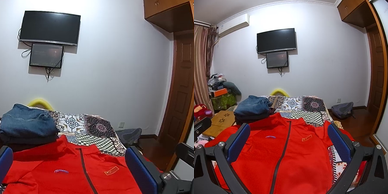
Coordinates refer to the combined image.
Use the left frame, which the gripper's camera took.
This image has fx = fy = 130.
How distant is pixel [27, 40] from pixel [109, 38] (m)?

~1.06 metres

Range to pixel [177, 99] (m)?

~1.89 metres

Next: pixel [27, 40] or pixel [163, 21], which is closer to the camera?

Pixel [27, 40]

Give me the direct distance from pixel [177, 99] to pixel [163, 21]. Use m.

~1.22 metres

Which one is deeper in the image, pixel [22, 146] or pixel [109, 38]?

Pixel [109, 38]

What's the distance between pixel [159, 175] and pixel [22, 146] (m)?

~0.49 metres

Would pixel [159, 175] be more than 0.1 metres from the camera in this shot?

No

